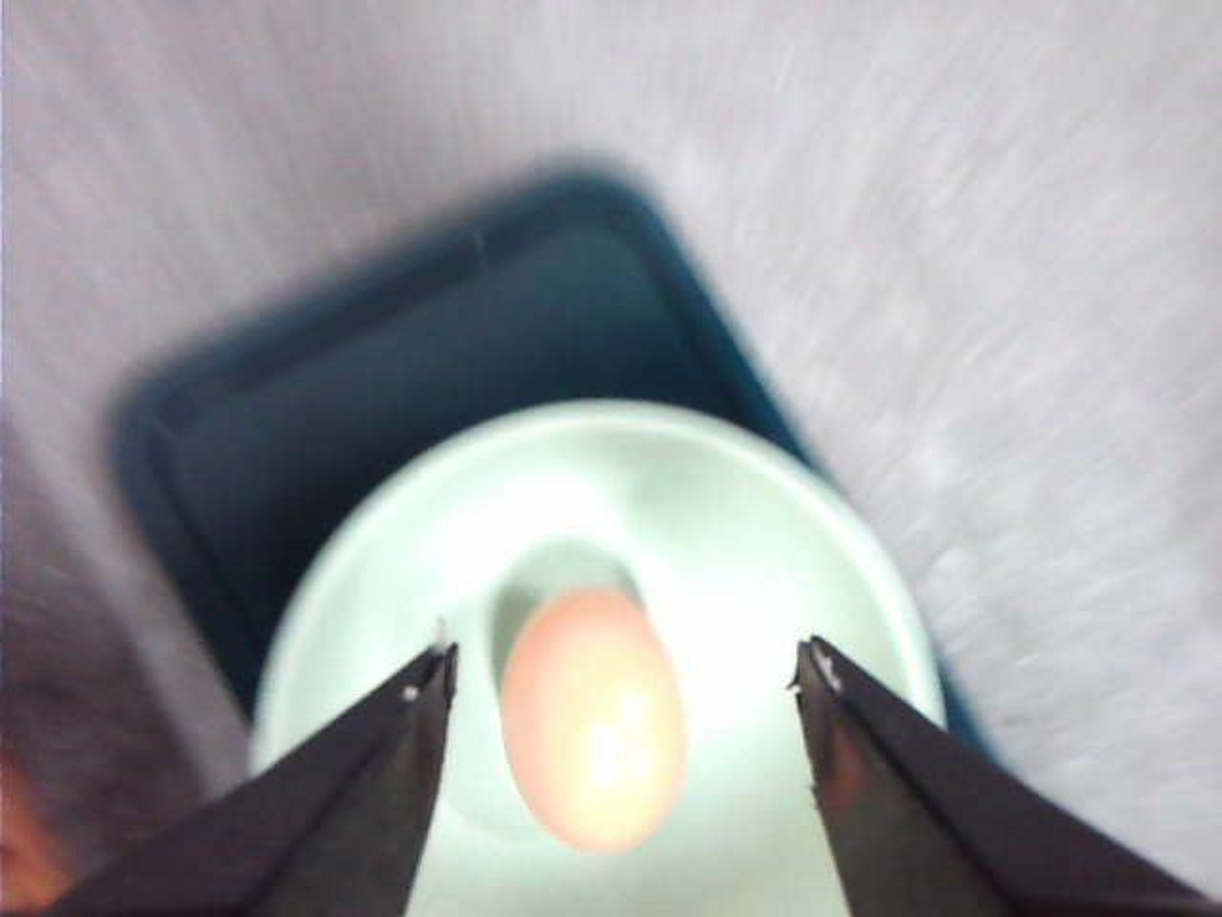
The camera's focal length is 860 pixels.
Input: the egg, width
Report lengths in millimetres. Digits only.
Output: 45
